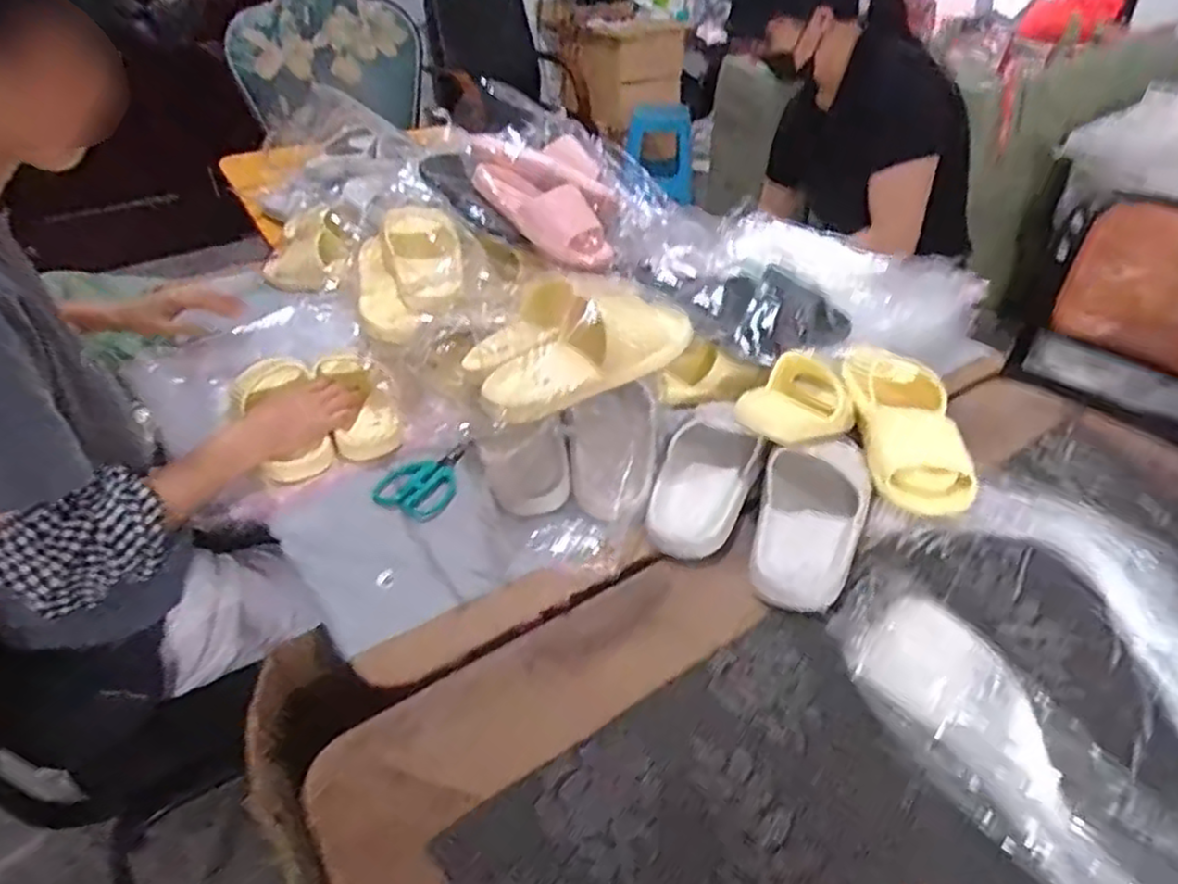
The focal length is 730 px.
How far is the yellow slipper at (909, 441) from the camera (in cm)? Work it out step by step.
Opposite edges: (882, 348), (934, 516)
Real span across the view ≈ 20.4 cm
Span in the image = √((934 − 882)² + (516 − 348)²) = 176 px
Distance from the camera = focal length × real span / span in the image = 730 × 20.4 / 176 = 84.6 cm
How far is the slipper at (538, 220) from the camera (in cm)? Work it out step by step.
Opposite edges: (487, 162), (601, 271)
Real span across the view ≈ 22.5 cm
Span in the image = √((601 − 487)² + (271 − 162)²) = 158 px
Distance from the camera = focal length × real span / span in the image = 730 × 22.5 / 158 = 104.0 cm
